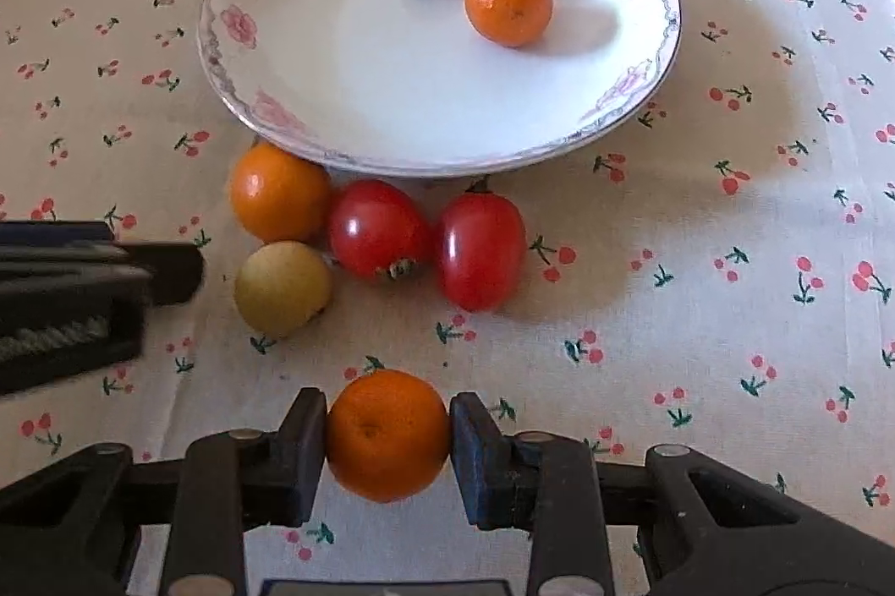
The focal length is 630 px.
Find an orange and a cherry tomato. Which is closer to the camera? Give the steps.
Orange: pixel (390, 421), depth: about 13.3 cm
Cherry tomato: pixel (480, 257), depth: about 18.2 cm
Compare the depths: 13.3 < 18.2
Closer: orange
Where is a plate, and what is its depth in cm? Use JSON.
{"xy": [353, 67], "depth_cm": 23.9}
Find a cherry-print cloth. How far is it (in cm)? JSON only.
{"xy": [776, 276], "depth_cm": 18.7}
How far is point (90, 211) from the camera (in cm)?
22.9
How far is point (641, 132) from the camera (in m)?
0.219
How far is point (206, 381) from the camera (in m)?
0.197
